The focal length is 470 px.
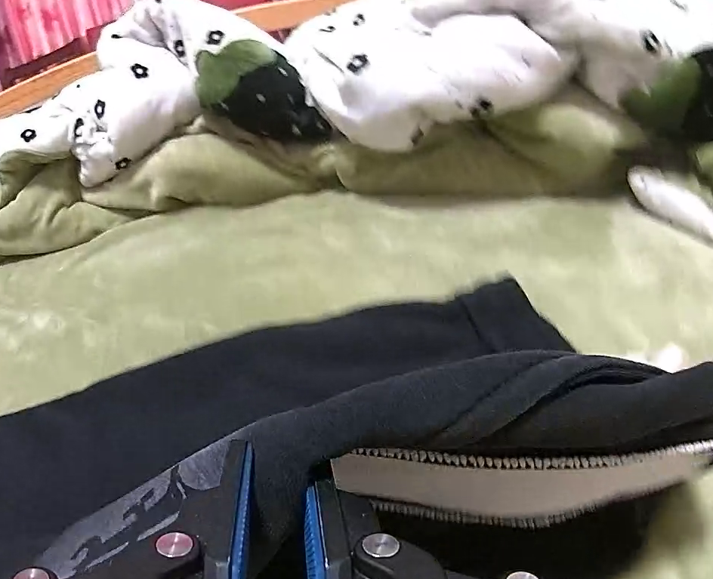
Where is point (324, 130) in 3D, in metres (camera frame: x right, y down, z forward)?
(-0.034, -0.192, 0.539)

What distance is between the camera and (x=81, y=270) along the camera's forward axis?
49.2 centimetres

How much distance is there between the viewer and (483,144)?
1.737 ft

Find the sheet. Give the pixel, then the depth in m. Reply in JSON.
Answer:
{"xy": [118, 291], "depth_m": 0.438}

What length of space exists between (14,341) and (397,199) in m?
0.46

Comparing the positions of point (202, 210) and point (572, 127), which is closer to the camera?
point (572, 127)

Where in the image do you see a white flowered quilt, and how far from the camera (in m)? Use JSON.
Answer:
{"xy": [458, 42], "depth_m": 0.433}

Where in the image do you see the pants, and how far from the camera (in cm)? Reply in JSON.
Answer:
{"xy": [87, 427], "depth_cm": 27.5}

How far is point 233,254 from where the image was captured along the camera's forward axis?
0.47m

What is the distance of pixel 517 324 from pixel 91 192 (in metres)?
0.57

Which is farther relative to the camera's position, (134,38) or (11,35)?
(11,35)

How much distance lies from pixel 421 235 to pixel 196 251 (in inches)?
9.48

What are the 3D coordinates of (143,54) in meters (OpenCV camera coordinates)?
(-0.269, -0.327, 0.524)

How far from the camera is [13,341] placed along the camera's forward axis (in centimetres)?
38.6

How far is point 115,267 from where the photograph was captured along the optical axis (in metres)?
0.48

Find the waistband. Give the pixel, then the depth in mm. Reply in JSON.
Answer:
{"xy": [533, 469], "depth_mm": 115}

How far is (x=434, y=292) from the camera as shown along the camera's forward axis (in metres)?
0.38

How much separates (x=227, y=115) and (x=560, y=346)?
18.26 inches

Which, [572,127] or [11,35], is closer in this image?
[572,127]

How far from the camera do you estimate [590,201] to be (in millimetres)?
512

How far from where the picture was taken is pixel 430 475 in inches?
4.41
